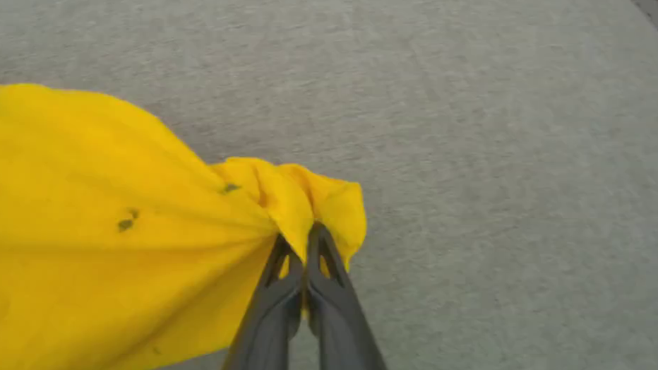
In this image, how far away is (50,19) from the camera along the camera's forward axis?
20.2 centimetres

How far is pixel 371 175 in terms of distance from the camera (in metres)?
0.168

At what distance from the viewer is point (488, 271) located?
0.156 metres

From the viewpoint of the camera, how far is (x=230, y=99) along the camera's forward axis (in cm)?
18.0

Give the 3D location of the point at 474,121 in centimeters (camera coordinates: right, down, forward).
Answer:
(7.2, -3.1, 18.2)

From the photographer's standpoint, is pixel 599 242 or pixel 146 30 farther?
pixel 146 30

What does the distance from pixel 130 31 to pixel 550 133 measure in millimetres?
233

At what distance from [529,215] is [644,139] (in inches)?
3.25

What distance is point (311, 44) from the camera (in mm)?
199

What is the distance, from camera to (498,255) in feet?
0.522

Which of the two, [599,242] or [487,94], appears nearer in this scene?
[599,242]

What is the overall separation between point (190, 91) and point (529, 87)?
17.8cm

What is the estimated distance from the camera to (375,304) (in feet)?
0.488

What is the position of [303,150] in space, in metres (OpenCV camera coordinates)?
(-0.012, -0.017, 0.171)

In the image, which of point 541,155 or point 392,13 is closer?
point 541,155

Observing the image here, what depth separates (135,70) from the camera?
0.186 metres

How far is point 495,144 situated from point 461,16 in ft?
0.278
